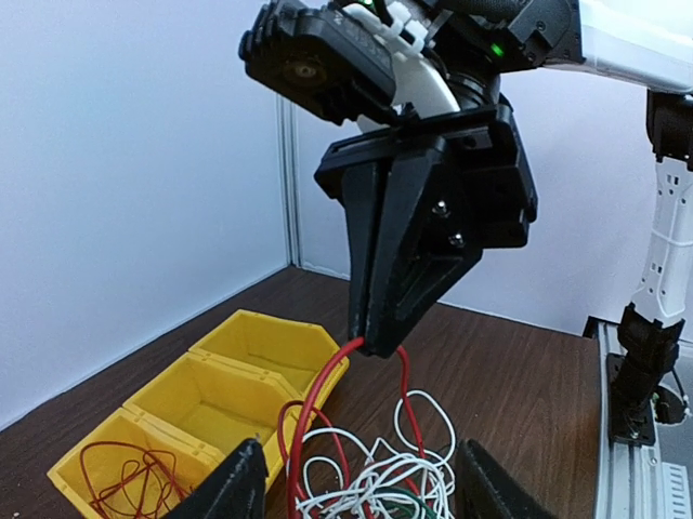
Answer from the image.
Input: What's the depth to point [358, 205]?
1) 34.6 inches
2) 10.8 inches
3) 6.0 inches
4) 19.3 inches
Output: 3)
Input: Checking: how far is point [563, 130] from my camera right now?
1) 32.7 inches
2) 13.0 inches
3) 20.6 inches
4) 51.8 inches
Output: 3)
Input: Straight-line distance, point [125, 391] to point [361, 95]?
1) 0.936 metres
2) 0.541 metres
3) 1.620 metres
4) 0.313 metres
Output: 2)
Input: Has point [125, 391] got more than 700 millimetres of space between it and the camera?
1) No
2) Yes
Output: 1)
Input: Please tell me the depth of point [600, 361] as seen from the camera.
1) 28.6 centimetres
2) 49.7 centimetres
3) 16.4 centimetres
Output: 2)
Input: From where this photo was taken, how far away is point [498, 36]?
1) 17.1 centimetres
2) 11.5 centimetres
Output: 1)
